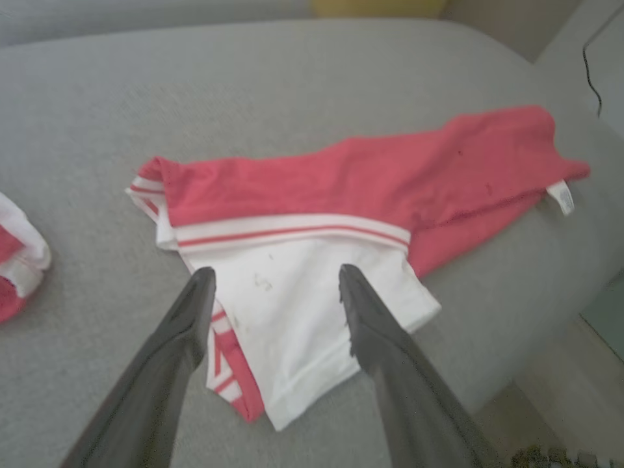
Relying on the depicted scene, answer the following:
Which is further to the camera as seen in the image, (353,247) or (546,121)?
(546,121)

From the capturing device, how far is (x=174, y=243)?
197 millimetres

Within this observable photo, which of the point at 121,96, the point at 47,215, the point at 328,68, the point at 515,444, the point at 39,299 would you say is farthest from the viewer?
the point at 515,444

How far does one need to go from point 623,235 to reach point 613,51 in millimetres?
646

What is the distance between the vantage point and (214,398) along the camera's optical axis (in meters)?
0.170

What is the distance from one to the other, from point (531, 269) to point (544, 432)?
1.777 ft

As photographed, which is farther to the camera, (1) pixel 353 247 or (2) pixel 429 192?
(2) pixel 429 192

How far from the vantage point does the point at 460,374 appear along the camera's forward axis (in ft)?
0.803

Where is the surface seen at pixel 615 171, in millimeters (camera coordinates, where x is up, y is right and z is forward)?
(86, 417, 471)

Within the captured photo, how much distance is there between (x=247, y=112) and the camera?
0.962 feet

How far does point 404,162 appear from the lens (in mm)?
274

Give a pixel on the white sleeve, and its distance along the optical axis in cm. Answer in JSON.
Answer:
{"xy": [301, 312], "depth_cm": 19.4}

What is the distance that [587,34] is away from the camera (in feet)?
2.654

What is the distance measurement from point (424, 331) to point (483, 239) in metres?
0.108

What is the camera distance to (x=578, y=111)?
1.782ft

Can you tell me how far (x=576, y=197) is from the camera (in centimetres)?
40.0

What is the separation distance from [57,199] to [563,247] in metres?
0.458

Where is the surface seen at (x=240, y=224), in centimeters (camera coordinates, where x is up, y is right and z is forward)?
(0.6, -4.6, 20.1)
